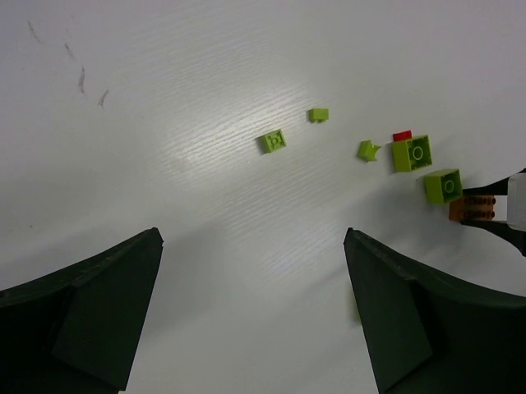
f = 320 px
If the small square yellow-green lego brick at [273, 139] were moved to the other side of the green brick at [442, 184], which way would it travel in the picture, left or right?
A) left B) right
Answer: B)
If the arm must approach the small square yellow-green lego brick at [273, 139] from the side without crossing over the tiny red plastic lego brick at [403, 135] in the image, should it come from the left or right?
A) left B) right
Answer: A)
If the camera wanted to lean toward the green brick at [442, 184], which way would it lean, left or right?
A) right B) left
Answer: A)
